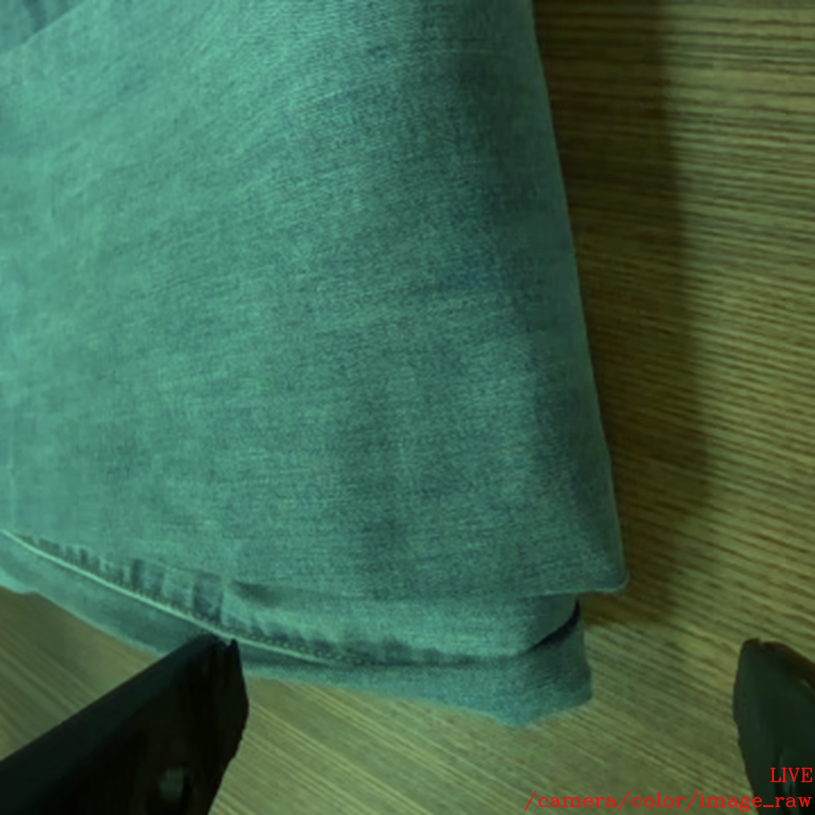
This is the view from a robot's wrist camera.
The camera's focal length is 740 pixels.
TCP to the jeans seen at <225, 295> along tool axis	12 centimetres
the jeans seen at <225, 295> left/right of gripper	left
